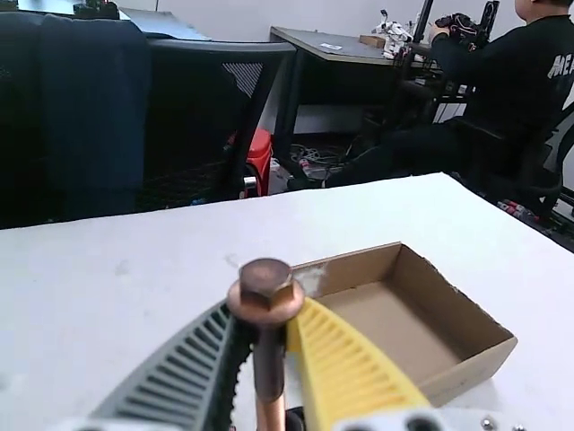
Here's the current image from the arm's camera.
How far back from the lens is the point at (40, 289) in mm? A rough figure will do.
Answer:
450
Can you estimate how far the point at (482, 333) is from the point at (368, 221) in mm? A rough figure will do.
Answer:
289
Less than 200mm between the lens and the point at (145, 340)?
Answer:
No.
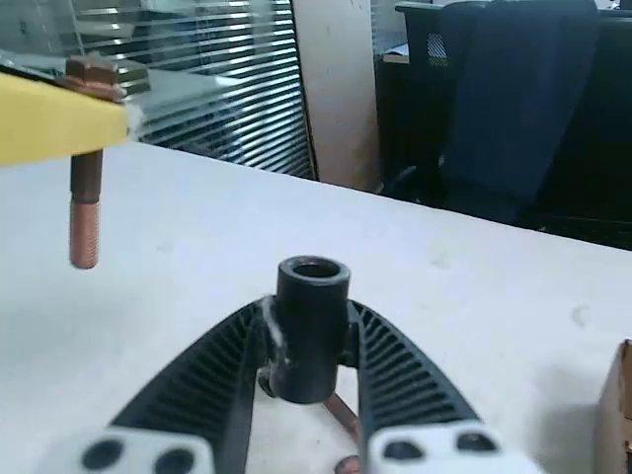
How far back from the lens is the point at (562, 386) in mm? A rough figure will do.
Answer:
276
Can you estimate how far the point at (532, 20) is from the point at (305, 335) in mm? A rough figure will do.
Answer:
581
Less than 600mm between the lens and the point at (112, 289)?
Answer:
Yes.
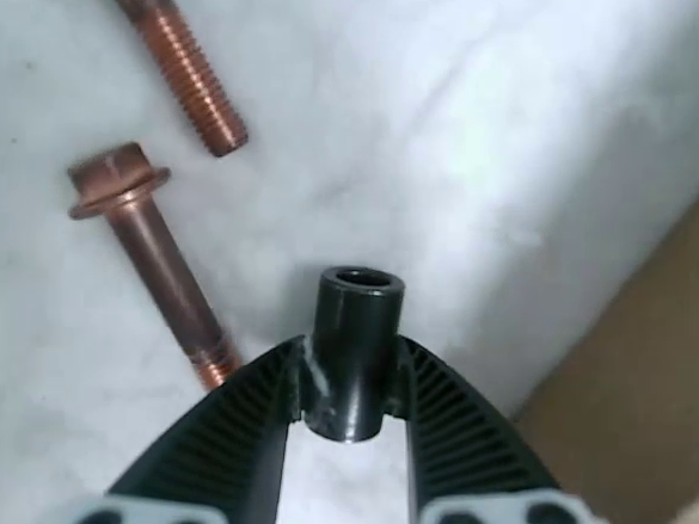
How far back from the lens is the point at (577, 109) in mm? A rough figure will do.
Answer:
123
Can you estimate how far the point at (527, 75) is from the point at (624, 468) in mm? A rough figure will do.
Answer:
87
Less than 90mm between the lens and the point at (209, 13)?
Answer:
No.
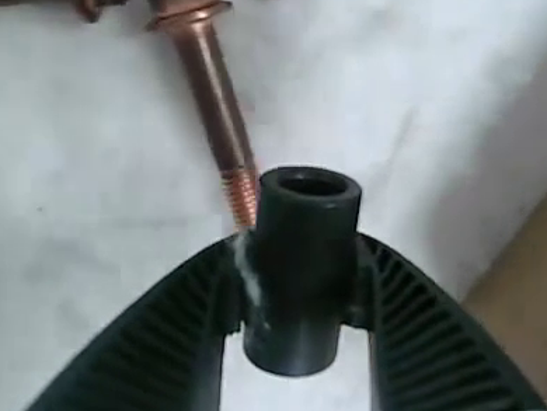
How far back from the lens is the point at (69, 38) in mm? A rough figure will do.
Answer:
182
Can you estimate how far the point at (400, 282) is from the point at (286, 334) in mm? A rough figure will do.
Answer:
24
Less than 300mm between the lens and the point at (400, 282)?
Answer:
Yes.
